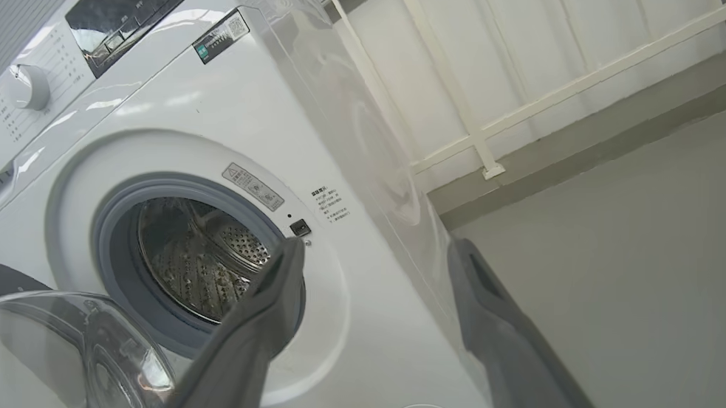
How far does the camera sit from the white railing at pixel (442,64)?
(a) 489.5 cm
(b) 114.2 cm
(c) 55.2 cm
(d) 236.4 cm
(b)
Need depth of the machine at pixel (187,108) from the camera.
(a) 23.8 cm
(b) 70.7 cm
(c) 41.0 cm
(c)
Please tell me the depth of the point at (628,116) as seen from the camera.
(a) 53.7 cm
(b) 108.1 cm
(b)
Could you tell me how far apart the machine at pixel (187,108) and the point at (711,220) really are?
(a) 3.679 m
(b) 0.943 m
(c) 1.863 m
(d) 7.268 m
(b)
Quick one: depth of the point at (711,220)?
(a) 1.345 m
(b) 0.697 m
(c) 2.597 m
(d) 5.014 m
(b)
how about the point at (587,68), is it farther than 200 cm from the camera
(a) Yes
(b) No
(b)
